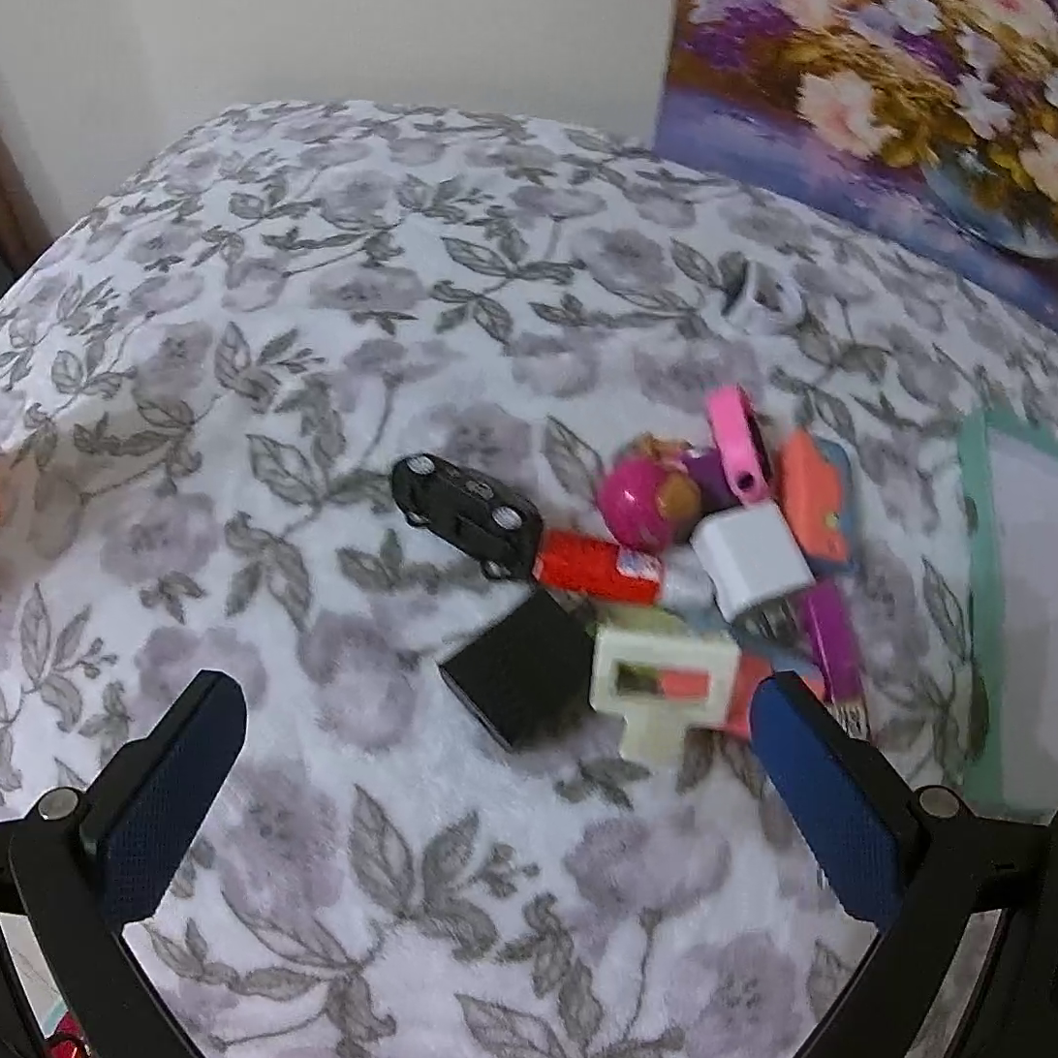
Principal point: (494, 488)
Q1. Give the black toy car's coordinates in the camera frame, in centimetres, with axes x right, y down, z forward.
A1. -0.4, 0.5, 24.0

